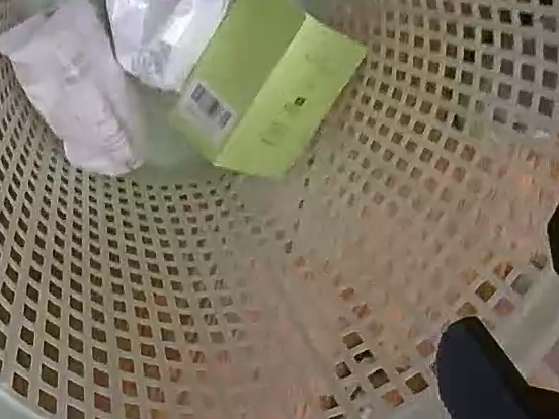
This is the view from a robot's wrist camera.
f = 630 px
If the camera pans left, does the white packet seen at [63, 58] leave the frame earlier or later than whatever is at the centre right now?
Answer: later
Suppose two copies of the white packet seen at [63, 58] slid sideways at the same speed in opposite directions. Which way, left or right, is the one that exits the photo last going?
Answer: right
